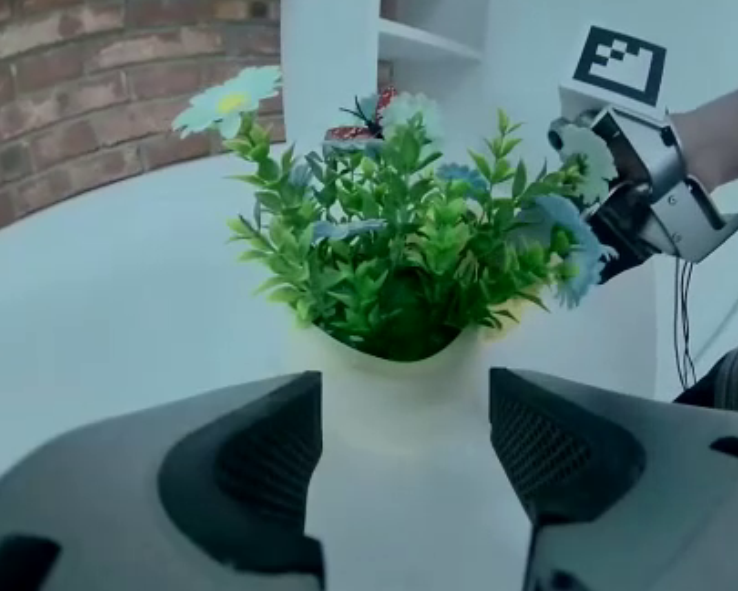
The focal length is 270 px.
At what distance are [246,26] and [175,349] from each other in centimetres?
53.6

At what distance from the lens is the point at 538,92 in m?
0.322

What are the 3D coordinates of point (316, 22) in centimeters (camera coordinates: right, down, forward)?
(-8.7, -36.4, 26.4)

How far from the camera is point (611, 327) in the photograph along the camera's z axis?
0.701 feet

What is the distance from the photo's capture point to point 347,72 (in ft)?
0.888

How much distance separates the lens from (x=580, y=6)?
198mm

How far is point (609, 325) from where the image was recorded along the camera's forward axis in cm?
21.5

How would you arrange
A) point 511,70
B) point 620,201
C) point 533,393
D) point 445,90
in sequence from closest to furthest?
point 533,393
point 620,201
point 511,70
point 445,90

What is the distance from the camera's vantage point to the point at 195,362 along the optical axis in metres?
0.205

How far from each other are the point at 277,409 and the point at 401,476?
119 mm

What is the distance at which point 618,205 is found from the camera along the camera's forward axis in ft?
0.418

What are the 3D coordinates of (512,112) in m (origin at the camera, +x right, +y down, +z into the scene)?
(0.251, -0.318, 0.372)

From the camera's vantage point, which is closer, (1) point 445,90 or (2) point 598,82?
(2) point 598,82

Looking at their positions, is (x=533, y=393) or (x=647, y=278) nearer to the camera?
(x=533, y=393)

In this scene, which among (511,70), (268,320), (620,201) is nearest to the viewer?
(620,201)

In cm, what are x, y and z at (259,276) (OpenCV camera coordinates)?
(-10.8, -1.6, 26.7)

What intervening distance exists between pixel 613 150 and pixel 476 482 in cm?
21.0

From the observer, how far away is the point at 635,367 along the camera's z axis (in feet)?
0.586

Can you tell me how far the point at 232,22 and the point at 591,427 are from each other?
64.0cm

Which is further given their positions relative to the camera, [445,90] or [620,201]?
[445,90]

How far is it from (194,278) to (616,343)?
0.412 metres

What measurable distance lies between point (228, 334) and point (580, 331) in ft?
1.016

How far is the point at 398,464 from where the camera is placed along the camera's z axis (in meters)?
0.156
